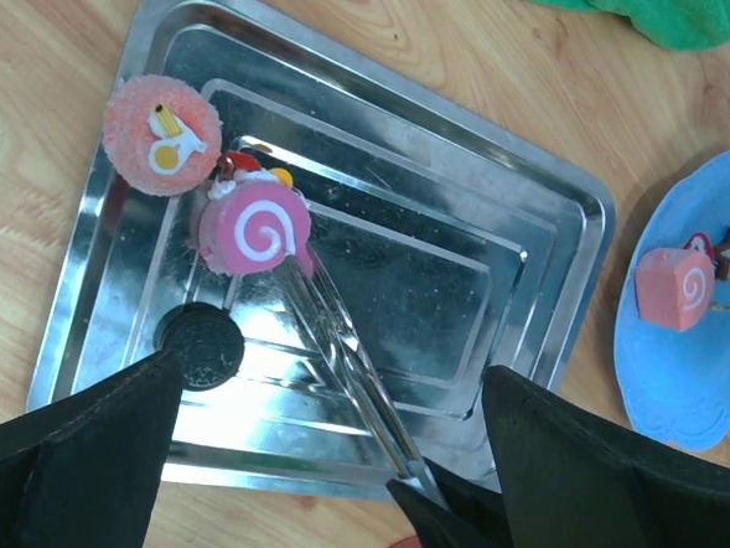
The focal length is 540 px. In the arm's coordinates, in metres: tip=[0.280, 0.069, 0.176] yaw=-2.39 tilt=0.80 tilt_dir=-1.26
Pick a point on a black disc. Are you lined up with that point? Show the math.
Black disc: at (201, 335)
Where the gripper would land if lowered straight down: (213, 289)
Gap right in the picture ≈ -0.009 m
Gap up in the picture ≈ -0.023 m
Picture right, in the arm's axes = (cos(yaw), sin(yaw)) = (cos(-2.39), sin(-2.39)) = (-0.731, -0.683)
Picture up, in the arm's axes = (-sin(yaw), cos(yaw)) = (0.683, -0.731)
Move = gap right × picture right + gap up × picture up = -0.009 × (-0.731, -0.683) + (-0.023) × (0.683, -0.731) = (-0.009, 0.023) m
New position = tip + move = (0.280, 0.069) + (-0.009, 0.023) = (0.271, 0.092) m
Length of the move = √((-0.009)² + 0.023²) = 0.025 m
Lined up (within 0.02 m)? 0.025 ≥ 0.02, so no
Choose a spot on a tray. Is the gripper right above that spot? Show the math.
Tray: at (464, 223)
Where the gripper would land if lowered straight down: (213, 289)
Gap right in the picture ≈ 0.165 m
Gap up in the picture ≈ 0.037 m
Picture right, in the arm's axes = (cos(yaw), sin(yaw)) = (cos(-2.39), sin(-2.39)) = (-0.731, -0.683)
Picture up, in the arm's axes = (-sin(yaw), cos(yaw)) = (0.683, -0.731)
Move = gap right × picture right + gap up × picture up = 0.165 × (-0.731, -0.683) + 0.037 × (0.683, -0.731) = (-0.095, -0.140) m
New position = tip + move = (0.280, 0.069) + (-0.095, -0.140) = (0.185, -0.071) m
Length of the move = √((-0.095)² + (-0.140)²) = 0.169 m
Lined up (within 0.02 m)? 0.169 ≥ 0.02, so no
